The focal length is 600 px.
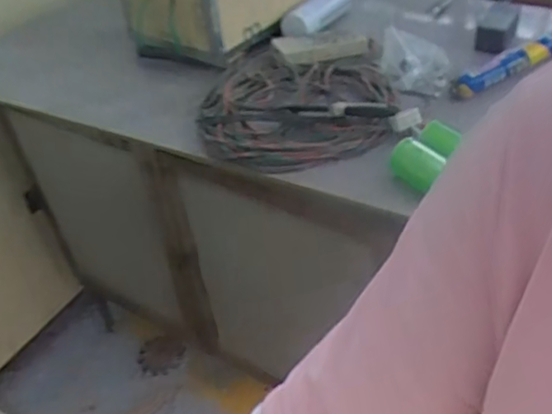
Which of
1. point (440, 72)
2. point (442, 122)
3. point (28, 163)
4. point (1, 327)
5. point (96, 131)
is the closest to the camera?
point (442, 122)

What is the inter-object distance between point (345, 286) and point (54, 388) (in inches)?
50.45

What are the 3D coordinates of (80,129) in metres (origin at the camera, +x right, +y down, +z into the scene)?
(-0.361, -0.144, 1.118)

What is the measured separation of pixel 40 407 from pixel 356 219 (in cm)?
138.7

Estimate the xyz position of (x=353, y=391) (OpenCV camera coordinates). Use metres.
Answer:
(0.043, 0.103, 0.332)

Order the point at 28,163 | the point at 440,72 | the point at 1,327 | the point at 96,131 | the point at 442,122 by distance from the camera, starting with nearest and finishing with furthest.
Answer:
the point at 442,122 → the point at 440,72 → the point at 96,131 → the point at 28,163 → the point at 1,327

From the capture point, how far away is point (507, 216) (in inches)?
9.80

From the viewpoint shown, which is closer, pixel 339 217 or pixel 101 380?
pixel 339 217

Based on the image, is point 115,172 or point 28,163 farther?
point 28,163

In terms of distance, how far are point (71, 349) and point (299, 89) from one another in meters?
1.249

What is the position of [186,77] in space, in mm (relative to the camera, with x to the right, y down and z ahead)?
(-172, -250, 1161)

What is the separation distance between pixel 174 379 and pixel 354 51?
1.182m

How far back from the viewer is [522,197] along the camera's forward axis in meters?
0.245

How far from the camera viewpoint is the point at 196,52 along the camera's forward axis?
3.804ft

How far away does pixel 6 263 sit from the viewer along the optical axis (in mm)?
1633

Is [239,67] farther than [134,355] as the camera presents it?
No

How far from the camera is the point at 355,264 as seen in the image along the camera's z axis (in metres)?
0.896

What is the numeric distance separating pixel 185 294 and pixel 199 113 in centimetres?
55.2

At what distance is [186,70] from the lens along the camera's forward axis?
1.190 m

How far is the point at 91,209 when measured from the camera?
1397 millimetres

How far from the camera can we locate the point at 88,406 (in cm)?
184.9

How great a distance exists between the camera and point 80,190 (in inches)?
53.17

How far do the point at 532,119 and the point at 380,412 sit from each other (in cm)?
17.8
